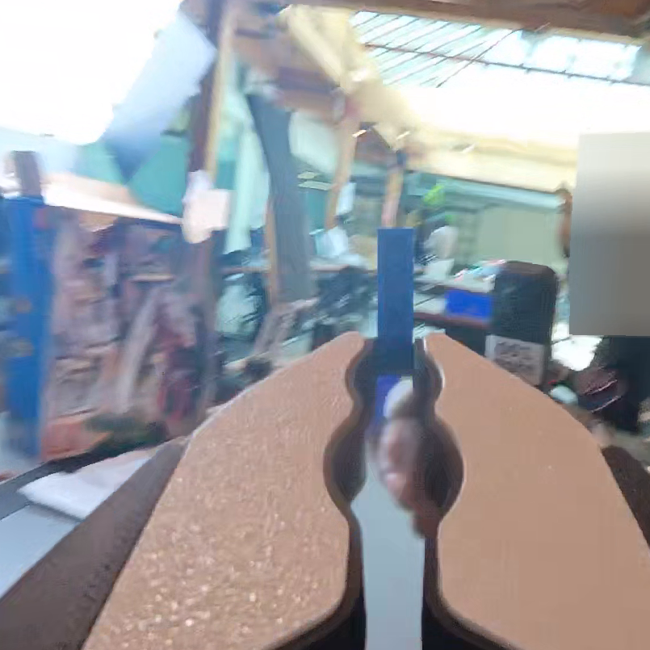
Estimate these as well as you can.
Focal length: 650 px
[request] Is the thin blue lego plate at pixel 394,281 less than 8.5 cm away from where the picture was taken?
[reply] no
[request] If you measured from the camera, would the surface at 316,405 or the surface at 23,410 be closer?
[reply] the surface at 316,405
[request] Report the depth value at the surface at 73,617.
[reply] ~7.1 cm
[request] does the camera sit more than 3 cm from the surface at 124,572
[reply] yes
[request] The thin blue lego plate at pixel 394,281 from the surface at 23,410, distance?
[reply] ~66.9 cm
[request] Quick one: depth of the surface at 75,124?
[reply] ~88.2 cm
